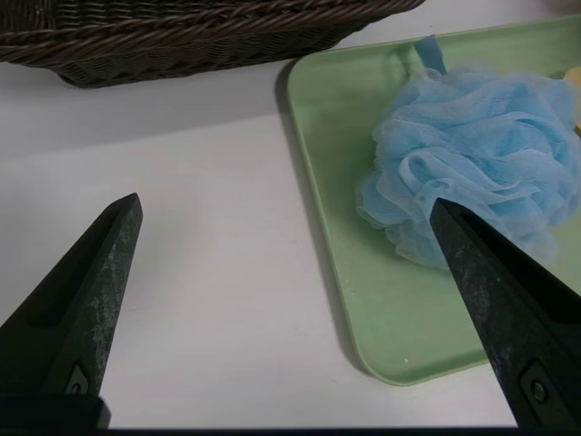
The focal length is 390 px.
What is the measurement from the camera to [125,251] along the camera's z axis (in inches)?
4.12

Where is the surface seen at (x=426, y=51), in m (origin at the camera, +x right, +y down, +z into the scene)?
(0.113, -0.139, 0.337)

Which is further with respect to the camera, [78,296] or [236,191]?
[236,191]

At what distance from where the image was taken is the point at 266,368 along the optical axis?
0.908 ft

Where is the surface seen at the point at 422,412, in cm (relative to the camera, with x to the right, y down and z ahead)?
(9.4, 14.0, 28.9)

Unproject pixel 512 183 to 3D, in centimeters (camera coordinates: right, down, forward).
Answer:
(12.3, -1.9, 22.8)

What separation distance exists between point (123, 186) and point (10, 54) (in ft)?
0.371

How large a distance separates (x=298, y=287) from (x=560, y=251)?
0.221 m

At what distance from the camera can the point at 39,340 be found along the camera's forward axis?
0.217 feet

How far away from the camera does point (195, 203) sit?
29.4 cm

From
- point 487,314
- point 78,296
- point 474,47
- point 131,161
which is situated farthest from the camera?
point 474,47

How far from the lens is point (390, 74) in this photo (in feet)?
1.147

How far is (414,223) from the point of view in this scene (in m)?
0.266

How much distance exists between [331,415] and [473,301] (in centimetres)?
21.0

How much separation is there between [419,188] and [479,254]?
14.9 cm

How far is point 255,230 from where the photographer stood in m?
0.298

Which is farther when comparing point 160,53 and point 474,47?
point 474,47

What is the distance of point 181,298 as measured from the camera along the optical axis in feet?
0.908

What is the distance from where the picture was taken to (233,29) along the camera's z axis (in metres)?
0.232

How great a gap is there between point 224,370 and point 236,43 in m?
0.231

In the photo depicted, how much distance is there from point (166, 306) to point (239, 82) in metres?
0.190

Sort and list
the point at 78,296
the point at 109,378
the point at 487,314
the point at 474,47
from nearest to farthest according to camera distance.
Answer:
the point at 78,296, the point at 487,314, the point at 109,378, the point at 474,47

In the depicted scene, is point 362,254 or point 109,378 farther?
point 362,254
